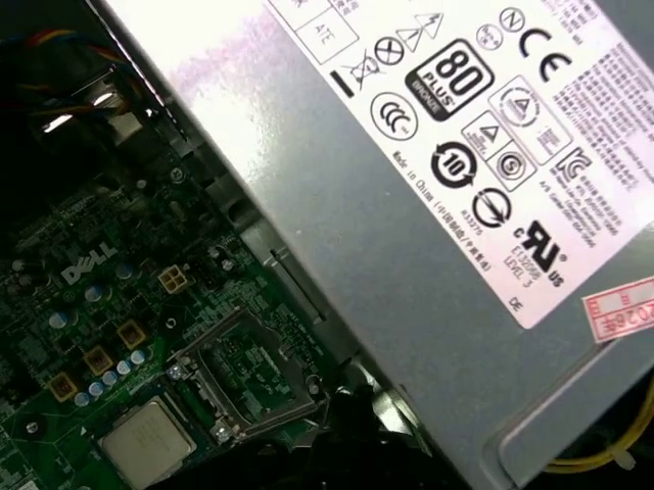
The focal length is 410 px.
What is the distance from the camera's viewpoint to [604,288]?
5.9 centimetres

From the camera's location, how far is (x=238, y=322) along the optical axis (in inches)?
7.57

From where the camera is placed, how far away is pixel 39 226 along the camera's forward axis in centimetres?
18.9

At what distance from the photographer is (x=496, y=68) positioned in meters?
0.061

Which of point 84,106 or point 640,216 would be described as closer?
point 640,216

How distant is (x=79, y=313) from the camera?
0.187m

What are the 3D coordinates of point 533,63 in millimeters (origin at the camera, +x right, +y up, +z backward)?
(32, 29, -61)

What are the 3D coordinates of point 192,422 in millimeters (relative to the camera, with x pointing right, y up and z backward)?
(-61, -78, -183)

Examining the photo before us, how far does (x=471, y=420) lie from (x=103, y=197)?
0.193 metres

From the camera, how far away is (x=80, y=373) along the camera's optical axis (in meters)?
0.183

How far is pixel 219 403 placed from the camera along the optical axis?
7.35 inches

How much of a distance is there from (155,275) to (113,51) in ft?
0.328

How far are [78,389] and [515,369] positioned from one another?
0.614 ft

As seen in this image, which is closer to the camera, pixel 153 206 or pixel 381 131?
pixel 381 131

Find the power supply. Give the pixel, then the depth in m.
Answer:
[409,205], 0.058 m

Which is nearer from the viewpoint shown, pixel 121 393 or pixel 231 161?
pixel 231 161

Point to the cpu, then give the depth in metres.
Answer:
[145, 441], 0.179 metres

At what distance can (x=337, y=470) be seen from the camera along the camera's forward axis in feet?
0.300

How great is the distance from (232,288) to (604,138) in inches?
6.39
